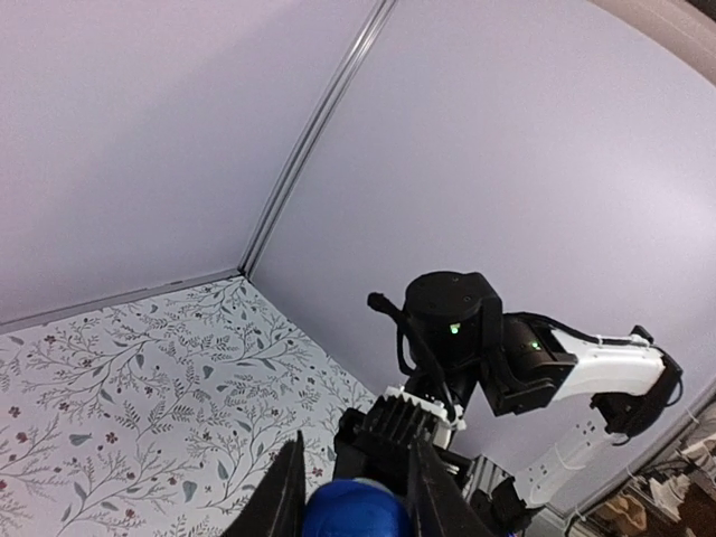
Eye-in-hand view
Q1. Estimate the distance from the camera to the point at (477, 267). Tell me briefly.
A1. 71.5 cm or so.

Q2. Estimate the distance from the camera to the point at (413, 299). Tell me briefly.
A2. 27.5 cm or so.

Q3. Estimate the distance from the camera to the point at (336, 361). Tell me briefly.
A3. 88.2 cm or so.

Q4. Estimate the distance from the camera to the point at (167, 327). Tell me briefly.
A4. 63.2 cm or so.

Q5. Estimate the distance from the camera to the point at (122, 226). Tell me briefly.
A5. 55.7 cm or so.

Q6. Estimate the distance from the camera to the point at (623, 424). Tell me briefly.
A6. 38.3 cm or so.

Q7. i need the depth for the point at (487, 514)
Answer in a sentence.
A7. That's 52.7 cm.

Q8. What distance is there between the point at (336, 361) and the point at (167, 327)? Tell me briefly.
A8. Somewhere around 40.6 cm.

